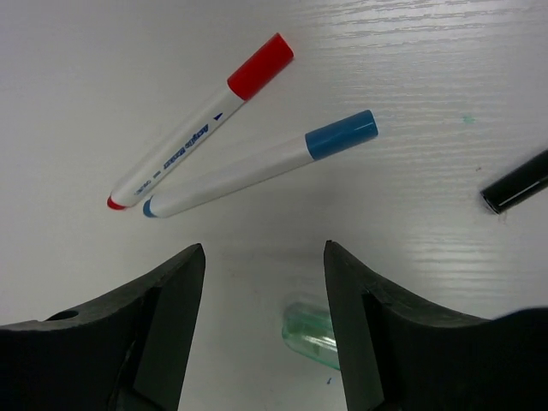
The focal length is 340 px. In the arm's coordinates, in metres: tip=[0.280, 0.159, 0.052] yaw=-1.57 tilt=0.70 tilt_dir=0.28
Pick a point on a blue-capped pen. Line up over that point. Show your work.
Blue-capped pen: at (257, 164)
Going straight down, the gripper lands at: (276, 236)
Error right in the picture ≈ -0.009 m
Error up in the picture ≈ 0.037 m
Picture right, in the arm's axes = (cos(yaw), sin(yaw)) = (cos(-1.57), sin(-1.57)) = (0.001, -1.000)
Picture up, in the arm's axes = (-sin(yaw), cos(yaw)) = (1.000, 0.001)
Move = error right * picture right + error up * picture up = -0.009 * (0.001, -1.000) + 0.037 * (1.000, 0.001) = (0.037, 0.009) m
Target = tip + move = (0.280, 0.159) + (0.037, 0.009) = (0.317, 0.168) m
Distance to move = sqrt(0.037^2 + 0.009^2) = 0.038 m
Lined up already (within 0.02 m)? 0.038 >= 0.02, so no
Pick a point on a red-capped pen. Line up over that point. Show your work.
Red-capped pen: at (201, 128)
Going straight down, the gripper lands at: (276, 236)
Error right in the picture ≈ -0.035 m
Error up in the picture ≈ 0.054 m
Picture right, in the arm's axes = (cos(yaw), sin(yaw)) = (cos(-1.57), sin(-1.57)) = (0.001, -1.000)
Picture up, in the arm's axes = (-sin(yaw), cos(yaw)) = (1.000, 0.001)
Move = error right * picture right + error up * picture up = -0.035 * (0.001, -1.000) + 0.054 * (1.000, 0.001) = (0.054, 0.035) m
Target = tip + move = (0.280, 0.159) + (0.054, 0.035) = (0.334, 0.194) m
Distance to move = sqrt(0.054^2 + 0.035^2) = 0.064 m
Lined up already (within 0.02 m)? 0.064 >= 0.02, so no
